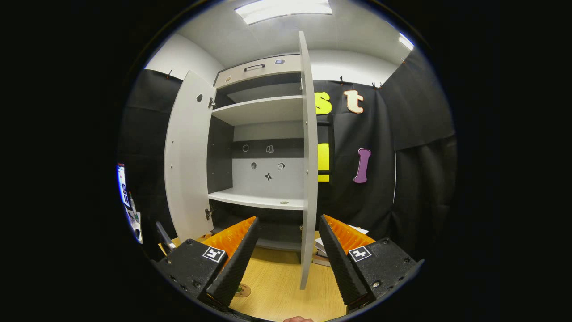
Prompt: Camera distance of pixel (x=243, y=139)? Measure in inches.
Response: 32.3 inches

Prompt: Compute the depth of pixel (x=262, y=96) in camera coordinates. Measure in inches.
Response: 26.6 inches

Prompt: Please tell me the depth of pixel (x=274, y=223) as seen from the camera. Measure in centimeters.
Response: 73.4 centimeters

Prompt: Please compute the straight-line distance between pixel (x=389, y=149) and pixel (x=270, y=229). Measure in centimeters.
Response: 110.4 centimeters

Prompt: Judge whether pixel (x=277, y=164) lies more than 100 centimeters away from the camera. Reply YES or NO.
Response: NO

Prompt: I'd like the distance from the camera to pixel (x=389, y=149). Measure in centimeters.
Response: 83.3 centimeters

